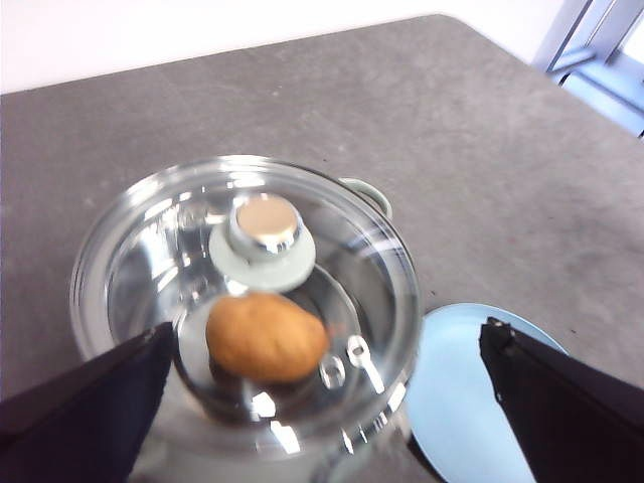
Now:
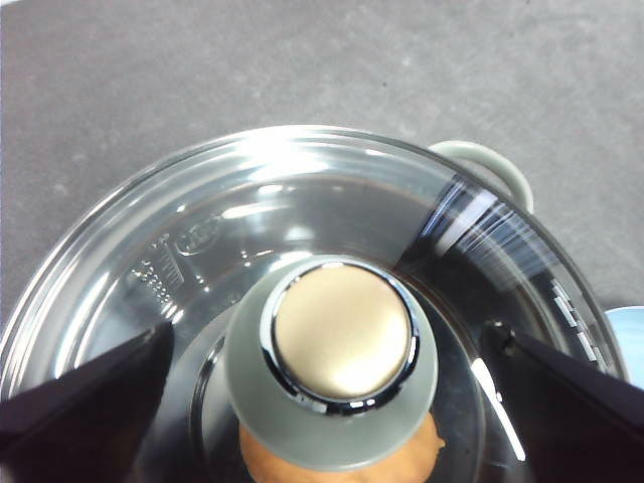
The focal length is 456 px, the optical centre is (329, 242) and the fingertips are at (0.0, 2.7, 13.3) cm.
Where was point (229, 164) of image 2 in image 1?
[215, 175]
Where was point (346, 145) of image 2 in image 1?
[285, 171]
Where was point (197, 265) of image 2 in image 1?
[185, 243]
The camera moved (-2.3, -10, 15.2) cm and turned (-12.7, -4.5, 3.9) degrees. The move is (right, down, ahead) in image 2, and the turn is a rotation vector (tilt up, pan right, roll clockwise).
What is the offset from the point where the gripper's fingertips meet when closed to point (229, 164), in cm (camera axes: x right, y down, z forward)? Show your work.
Same point in image 1: (215, 175)
Lens distortion: small
Without the rotation = (215, 175) rotated by (12.7, 4.5, -3.9) degrees = (239, 76)
Shift in y = 76 − 164 = -88 px
Pixels from centre = 76 − 242 = -166 px
Depth = (focal length × move down − pixels from centre × move ahead) / shift = (456 × (-10) − (-166) × 15.2) / (-88) = (-4560 − (-2523.2)) / (-88) = -2036.8 / (-88) = 23.1 cm
Right of the camera = (x − centre x) × depth / focal length = (229 − 329) × 23.1 / 456 = -5.1 cm
Down from the camera = (y − centre y) × depth / focal length = (164 − 242) × 23.1 / 456 = -4.0 cm
From the fingertips = (right, down, depth) − fingertips = (-5.1, -4.0, 23.1) − (0.0, 2.7, 13.3) = (-5.1, -6.7, 9.8) cm
Would closing now pinch that exact spot? no
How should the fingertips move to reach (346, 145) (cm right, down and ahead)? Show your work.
Same point in image 1: (285, 171)
Lens distortion: small
Without the rotation = (285, 171) rotated by (12.7, 4.5, -3.9) degrees = (311, 65)
Shift in y = 65 − 145 = -80 px
Pixels from centre = 65 − 242 = -177 px
Depth = (focal length × move down − pixels from centre × move ahead) / shift = (456 × (-10) − (-177) × 15.2) / (-80) = (-4560 − (-2690.4)) / (-80) = -1869.6 / (-80) = 23.4 cm
Right of the camera = (x − centre x) × depth / focal length = (346 − 329) × 23.4 / 456 = 0.9 cm
Down from the camera = (y − centre y) × depth / focal length = (145 − 242) × 23.4 / 456 = -5.0 cm
From the fingertips = (right, down, depth) − fingertips = (0.9, -5.0, 23.4) − (0.0, 2.7, 13.3) = (0.9, -7.7, 10.1) cm
Would closing now pinch that exact spot? no
